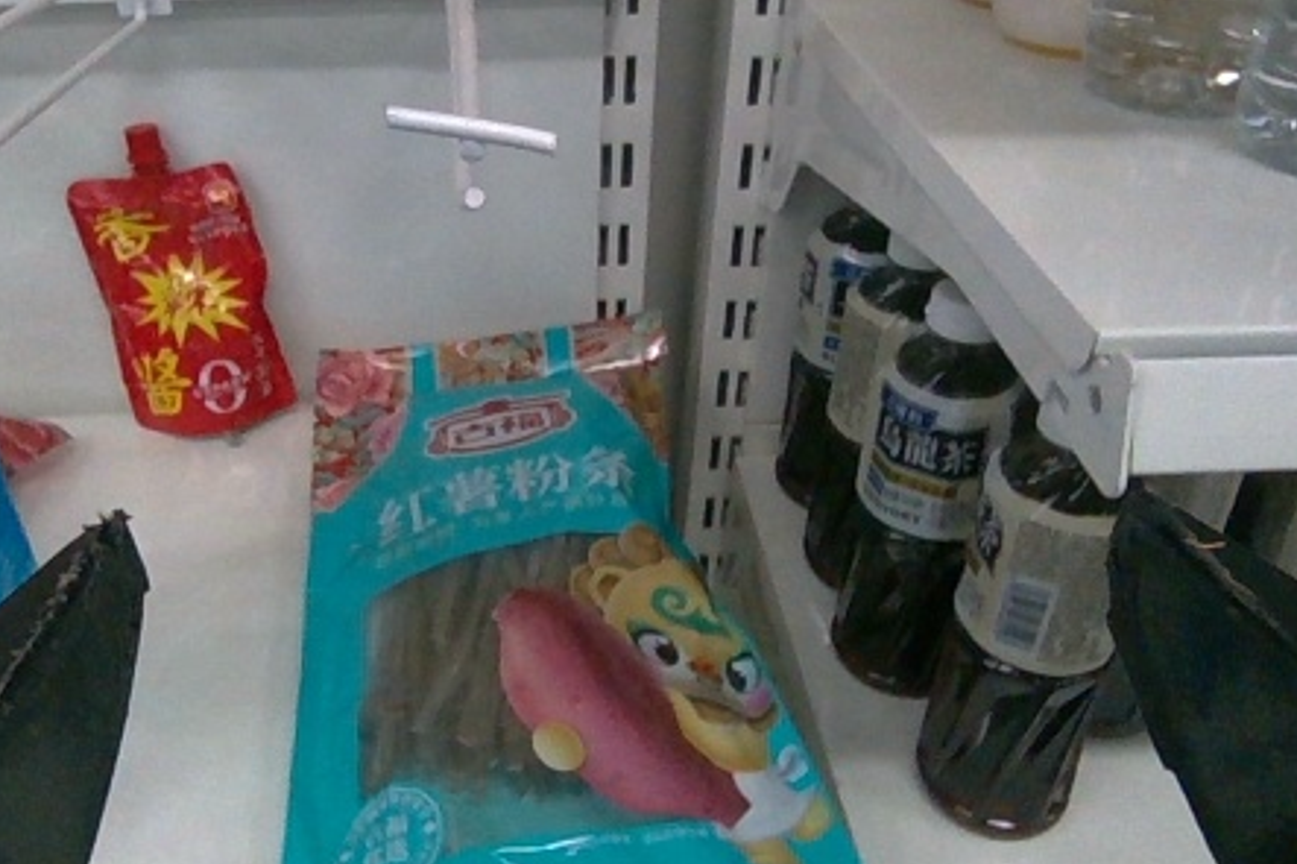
Q1. Width across the red pouch @ (x=171, y=241), please. Report lengths in centimetres. Roughly is fine. Reply in plain English.
A1. The breadth of the red pouch @ (x=171, y=241) is about 9 cm.

Q2. How long is the red pouch @ (x=171, y=241) in actual size? Report lengths in centimetres. Roughly is fine. Reply in plain English.
A2. Tip to tip, the red pouch @ (x=171, y=241) measures about 17 cm.

Q3. Estimate the camera's range to the red pouch @ (x=171, y=241). Report lengths in centimetres. Roughly is fine. Reply in plain English.
A3. From where the picture was taken, the red pouch @ (x=171, y=241) is about 63 cm away.

